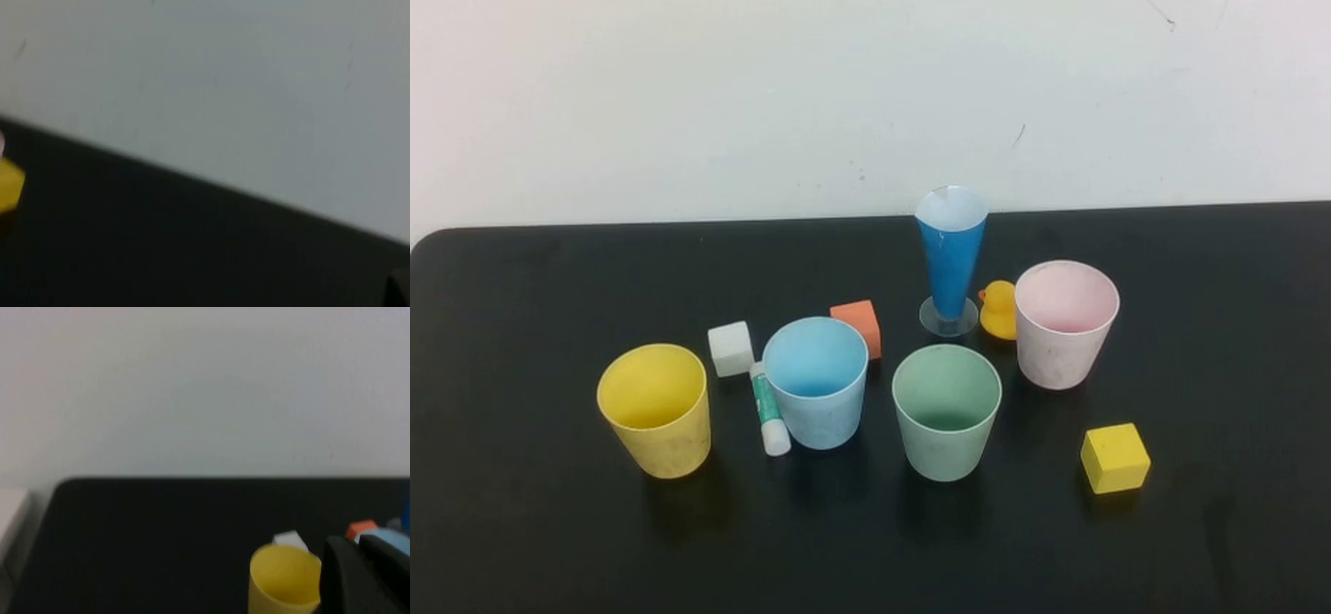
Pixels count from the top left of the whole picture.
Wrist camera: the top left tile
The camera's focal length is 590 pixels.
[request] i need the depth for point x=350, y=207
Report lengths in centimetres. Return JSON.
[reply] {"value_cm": 73.7}
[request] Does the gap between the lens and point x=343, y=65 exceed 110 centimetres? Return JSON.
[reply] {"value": false}
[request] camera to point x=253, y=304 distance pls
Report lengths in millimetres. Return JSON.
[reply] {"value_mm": 550}
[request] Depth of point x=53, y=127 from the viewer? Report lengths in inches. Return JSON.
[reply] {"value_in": 27.4}
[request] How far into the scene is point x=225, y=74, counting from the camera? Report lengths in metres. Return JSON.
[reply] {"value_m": 0.656}
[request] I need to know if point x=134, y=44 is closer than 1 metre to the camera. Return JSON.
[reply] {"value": true}
